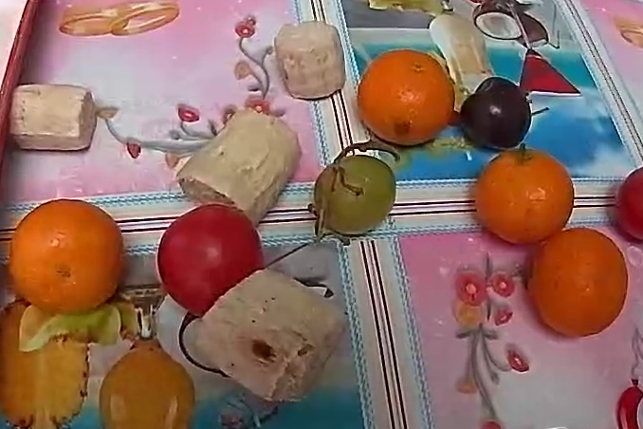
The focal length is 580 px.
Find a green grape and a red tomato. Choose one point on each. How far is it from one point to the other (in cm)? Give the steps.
Green grape: at (353, 189), depth ≈ 18.0 cm
Red tomato: at (211, 249), depth ≈ 16.3 cm
Offset across the image ≈ 4.6 cm
Depth offset = 18.0 - 16.3 = 1.7 cm
Total distance = sqrt(offset across the image^2 + depth offset^2) = sqrt(4.6^2 + 1.7^2) = 4.9 cm
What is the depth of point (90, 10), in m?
0.24
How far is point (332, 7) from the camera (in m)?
0.25
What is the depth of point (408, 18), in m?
0.25
